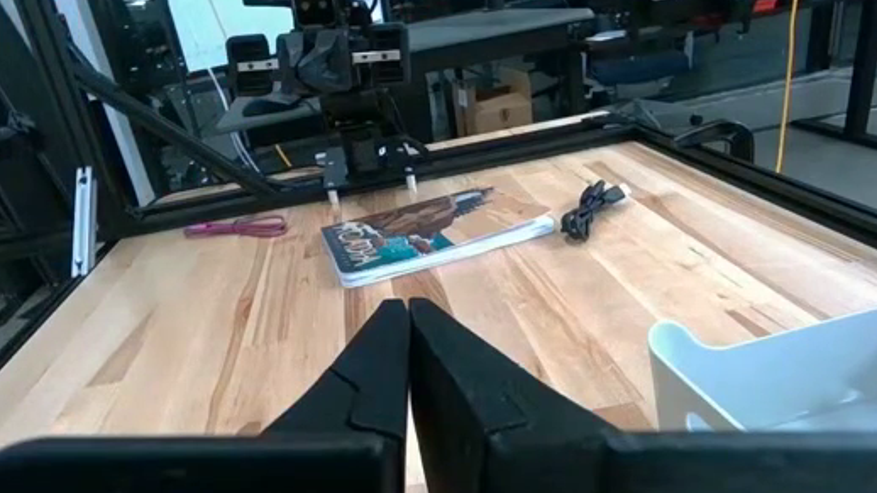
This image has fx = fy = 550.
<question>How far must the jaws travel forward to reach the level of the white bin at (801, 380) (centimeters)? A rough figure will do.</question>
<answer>13</answer>
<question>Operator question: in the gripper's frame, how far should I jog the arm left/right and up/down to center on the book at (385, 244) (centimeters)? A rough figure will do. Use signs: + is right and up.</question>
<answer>[1, -16]</answer>
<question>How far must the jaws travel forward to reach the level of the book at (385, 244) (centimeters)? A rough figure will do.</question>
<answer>42</answer>
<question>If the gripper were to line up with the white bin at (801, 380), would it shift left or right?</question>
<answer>right</answer>
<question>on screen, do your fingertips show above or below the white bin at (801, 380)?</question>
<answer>above</answer>
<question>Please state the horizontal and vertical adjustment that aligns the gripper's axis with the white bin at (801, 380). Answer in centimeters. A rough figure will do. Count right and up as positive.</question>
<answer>[21, -11]</answer>
